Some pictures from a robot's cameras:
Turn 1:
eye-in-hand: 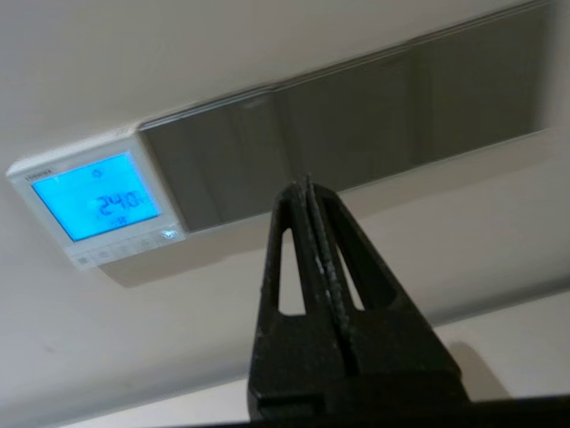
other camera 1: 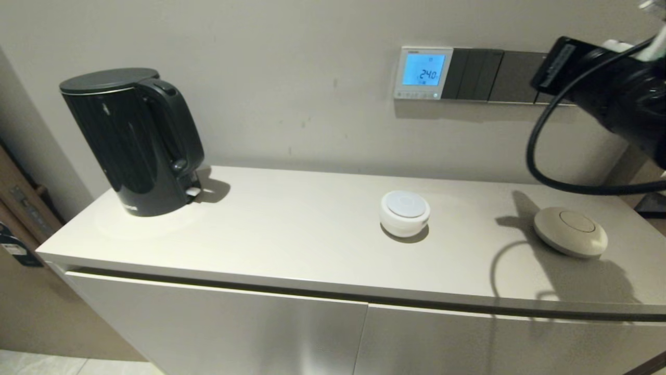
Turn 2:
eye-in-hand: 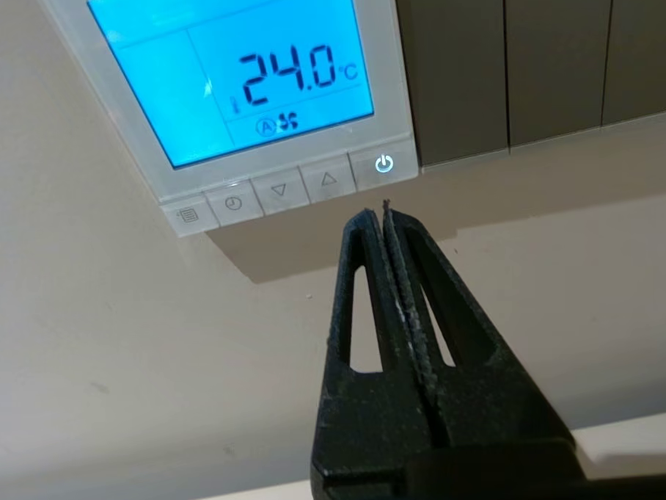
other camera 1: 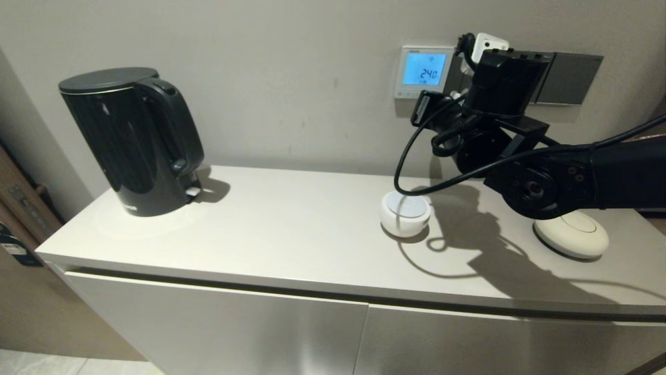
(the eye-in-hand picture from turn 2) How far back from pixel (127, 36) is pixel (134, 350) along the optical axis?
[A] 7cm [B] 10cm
[B] 10cm
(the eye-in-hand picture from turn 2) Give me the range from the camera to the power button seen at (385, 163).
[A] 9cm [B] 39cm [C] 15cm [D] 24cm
[C] 15cm
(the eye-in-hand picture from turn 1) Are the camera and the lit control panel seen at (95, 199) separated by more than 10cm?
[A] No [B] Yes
[B] Yes
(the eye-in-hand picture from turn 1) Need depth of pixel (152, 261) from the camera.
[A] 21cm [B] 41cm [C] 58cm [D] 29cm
[D] 29cm
